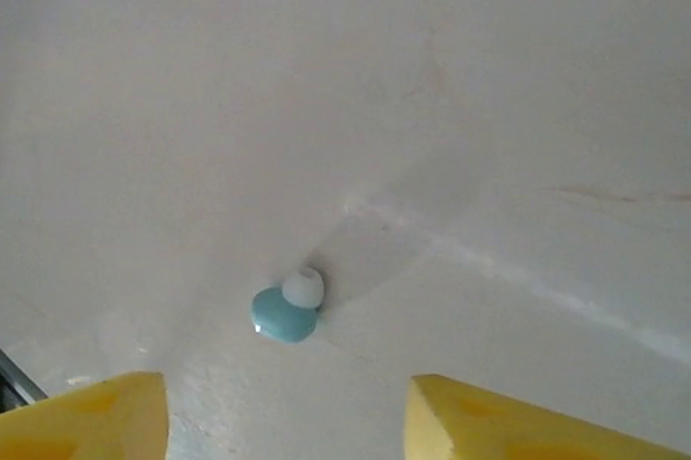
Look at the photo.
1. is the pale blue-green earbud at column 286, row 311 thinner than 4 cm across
yes
